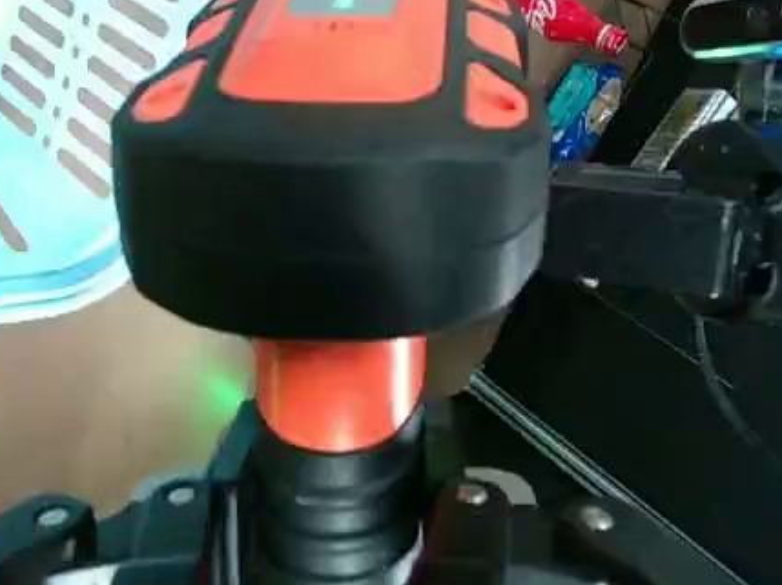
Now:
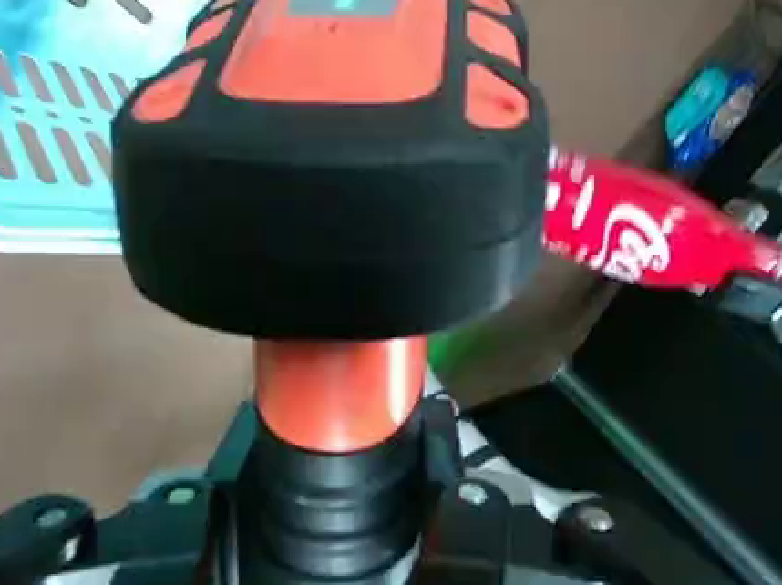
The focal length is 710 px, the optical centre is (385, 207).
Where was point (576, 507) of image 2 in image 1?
on the gripper
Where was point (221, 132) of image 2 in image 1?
on the gripper
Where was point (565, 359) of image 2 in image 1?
[475, 366]
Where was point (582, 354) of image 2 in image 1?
[491, 358]
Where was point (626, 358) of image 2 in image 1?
[533, 357]
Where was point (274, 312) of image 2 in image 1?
on the gripper
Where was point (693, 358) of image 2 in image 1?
[596, 349]
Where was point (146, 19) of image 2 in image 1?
out of view
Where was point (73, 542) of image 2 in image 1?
on the gripper
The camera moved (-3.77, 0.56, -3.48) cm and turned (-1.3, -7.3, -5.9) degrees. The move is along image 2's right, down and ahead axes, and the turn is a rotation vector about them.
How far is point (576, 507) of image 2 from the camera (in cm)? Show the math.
Match in image 1: it moves with the camera, so can't triangulate
Depth by eye ≈ 10.4 cm
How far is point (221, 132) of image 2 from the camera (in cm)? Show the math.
Match in image 1: it moves with the camera, so can't triangulate
Depth by eye ≈ 9.6 cm
